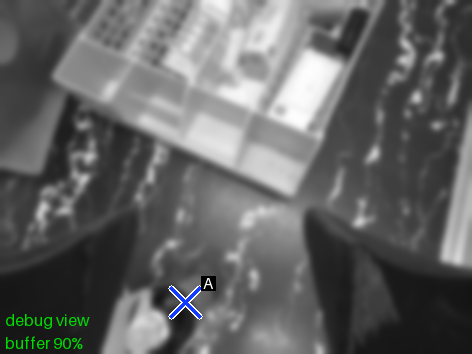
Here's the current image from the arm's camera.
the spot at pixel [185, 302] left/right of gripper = left
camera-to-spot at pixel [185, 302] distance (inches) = 10
